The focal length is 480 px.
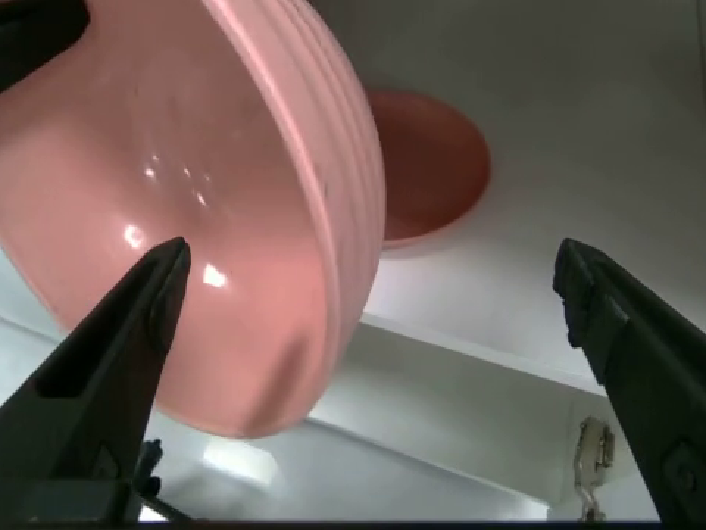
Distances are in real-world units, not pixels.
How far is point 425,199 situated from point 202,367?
8.45 inches

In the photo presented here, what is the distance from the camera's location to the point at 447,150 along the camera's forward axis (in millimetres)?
364

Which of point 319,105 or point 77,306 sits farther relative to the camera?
point 77,306

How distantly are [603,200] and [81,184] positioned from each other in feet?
1.077

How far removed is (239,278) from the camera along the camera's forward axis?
0.178 m

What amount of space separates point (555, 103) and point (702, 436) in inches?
15.00

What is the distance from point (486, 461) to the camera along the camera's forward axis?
0.520 metres

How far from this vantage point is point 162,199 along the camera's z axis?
18.4 cm

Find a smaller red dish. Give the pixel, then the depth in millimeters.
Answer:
(433, 161), 363 millimeters

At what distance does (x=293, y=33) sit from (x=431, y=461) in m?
0.525

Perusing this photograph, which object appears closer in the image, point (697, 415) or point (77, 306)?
point (697, 415)

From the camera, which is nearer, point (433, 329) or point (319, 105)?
point (319, 105)

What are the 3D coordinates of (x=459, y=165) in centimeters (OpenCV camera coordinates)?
(7.9, -7.4, 35.6)

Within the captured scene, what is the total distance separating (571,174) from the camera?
35.5 cm

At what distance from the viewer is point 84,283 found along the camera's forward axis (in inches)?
6.80

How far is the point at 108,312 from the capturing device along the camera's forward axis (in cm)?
9.1

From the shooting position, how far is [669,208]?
33.4 cm

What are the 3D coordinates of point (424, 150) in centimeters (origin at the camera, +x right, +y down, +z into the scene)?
(5.5, -8.8, 36.9)
